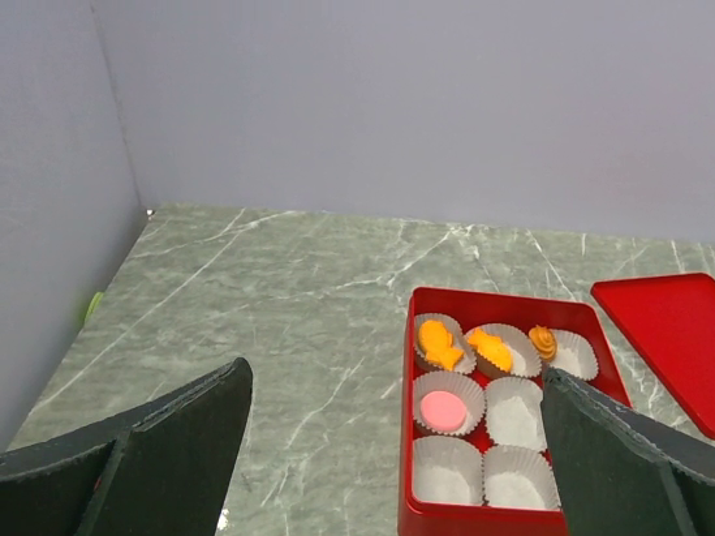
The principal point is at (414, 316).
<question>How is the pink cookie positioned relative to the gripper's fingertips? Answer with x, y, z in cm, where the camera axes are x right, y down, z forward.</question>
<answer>(3.1, 7.0, 34.1)</answer>
